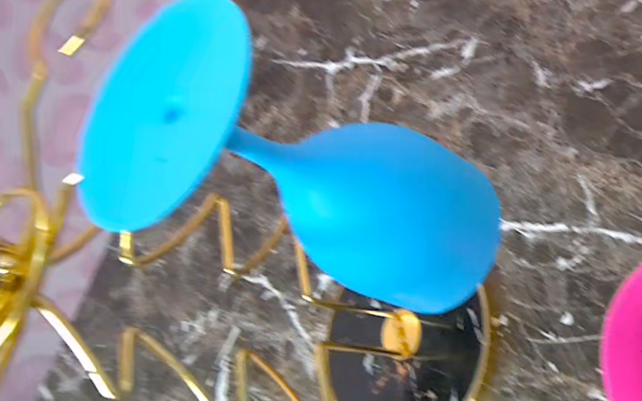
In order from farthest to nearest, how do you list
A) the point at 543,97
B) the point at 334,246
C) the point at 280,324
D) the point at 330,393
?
the point at 280,324
the point at 330,393
the point at 543,97
the point at 334,246

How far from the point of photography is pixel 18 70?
0.767 m

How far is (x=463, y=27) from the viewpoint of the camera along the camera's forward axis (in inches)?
20.16

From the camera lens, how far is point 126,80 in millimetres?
217

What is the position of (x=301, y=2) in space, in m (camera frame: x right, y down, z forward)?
(-0.020, -0.228, 0.694)

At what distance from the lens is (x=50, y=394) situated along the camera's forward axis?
0.789m

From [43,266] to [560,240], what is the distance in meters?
0.312

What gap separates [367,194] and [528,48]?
11.89 inches

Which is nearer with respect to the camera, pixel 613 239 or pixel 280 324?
pixel 613 239

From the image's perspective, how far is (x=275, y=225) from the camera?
612 mm

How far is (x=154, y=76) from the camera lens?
0.688ft

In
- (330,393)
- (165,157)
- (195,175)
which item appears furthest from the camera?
(330,393)

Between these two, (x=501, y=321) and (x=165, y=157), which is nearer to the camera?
(x=165, y=157)

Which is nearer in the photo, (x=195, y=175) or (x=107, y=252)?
(x=195, y=175)

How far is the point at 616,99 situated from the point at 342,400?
1.036 feet

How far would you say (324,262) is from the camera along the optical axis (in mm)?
259

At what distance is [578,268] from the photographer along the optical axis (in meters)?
0.381

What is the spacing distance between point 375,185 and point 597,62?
0.282 meters

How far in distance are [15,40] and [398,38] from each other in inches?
17.76

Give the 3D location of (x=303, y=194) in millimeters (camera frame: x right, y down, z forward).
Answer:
(-4, -3, 234)

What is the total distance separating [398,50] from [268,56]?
0.644 feet

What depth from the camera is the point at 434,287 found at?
10.42 inches

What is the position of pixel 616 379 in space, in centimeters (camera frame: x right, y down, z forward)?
(11.8, 7.0, 20.7)
